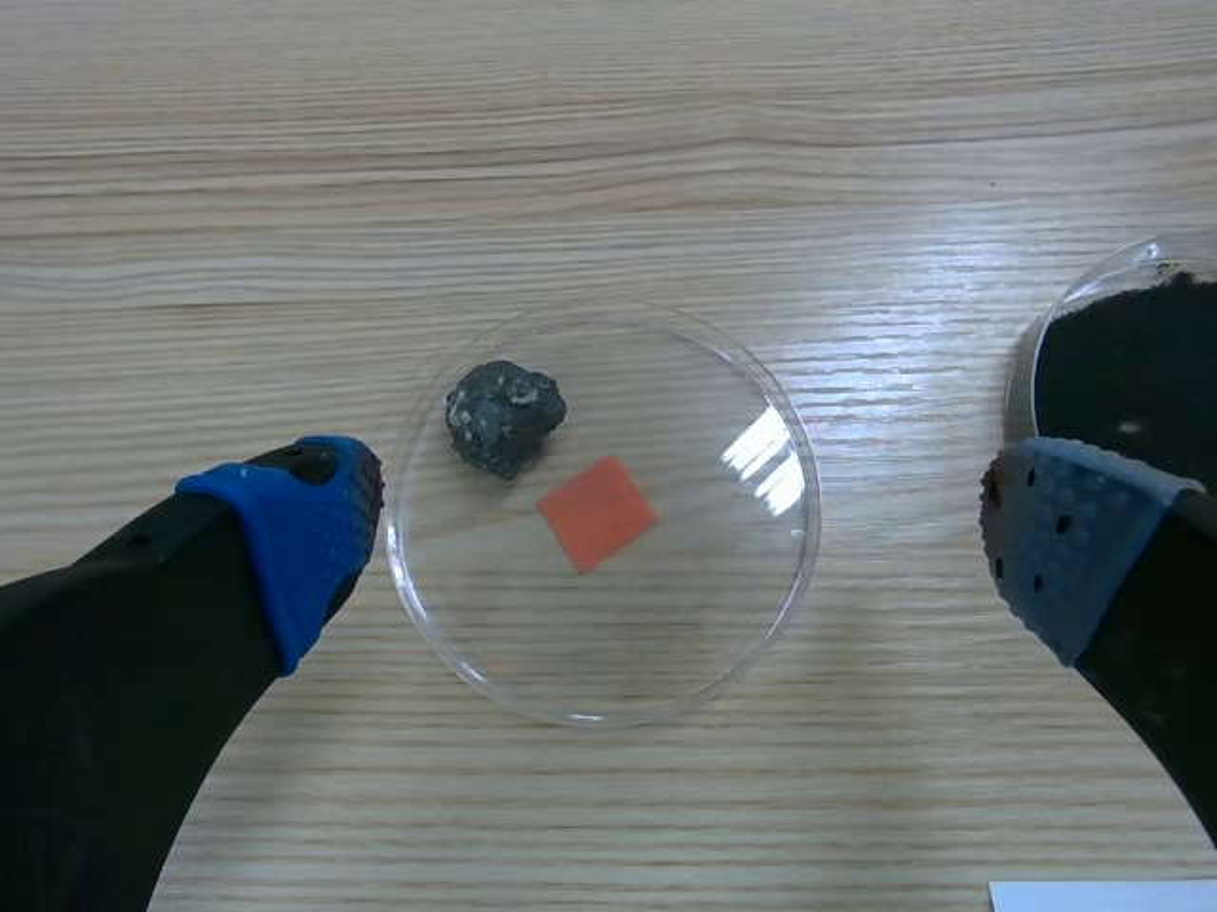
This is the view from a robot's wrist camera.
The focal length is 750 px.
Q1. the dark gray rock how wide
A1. 0.025 metres

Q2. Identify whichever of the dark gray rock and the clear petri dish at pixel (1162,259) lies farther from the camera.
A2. the clear petri dish

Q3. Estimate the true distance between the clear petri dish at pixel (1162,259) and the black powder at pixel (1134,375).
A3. 0.034 metres

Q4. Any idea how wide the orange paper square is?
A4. 0.021 metres

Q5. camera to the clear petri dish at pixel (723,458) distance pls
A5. 0.171 metres

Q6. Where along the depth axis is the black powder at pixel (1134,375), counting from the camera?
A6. 0.169 metres

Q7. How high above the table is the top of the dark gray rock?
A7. 0.021 metres

